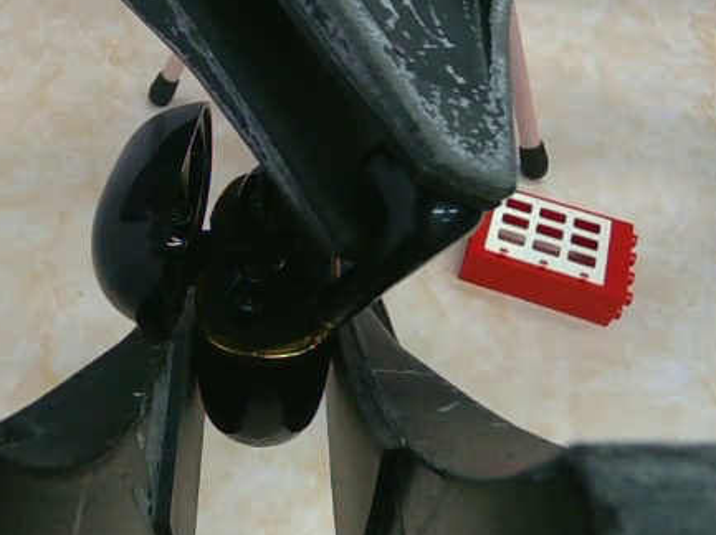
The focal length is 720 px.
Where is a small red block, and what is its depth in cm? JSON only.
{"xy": [551, 251], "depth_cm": 44.8}
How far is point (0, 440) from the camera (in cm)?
7.0
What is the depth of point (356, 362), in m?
0.10
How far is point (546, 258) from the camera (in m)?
0.44
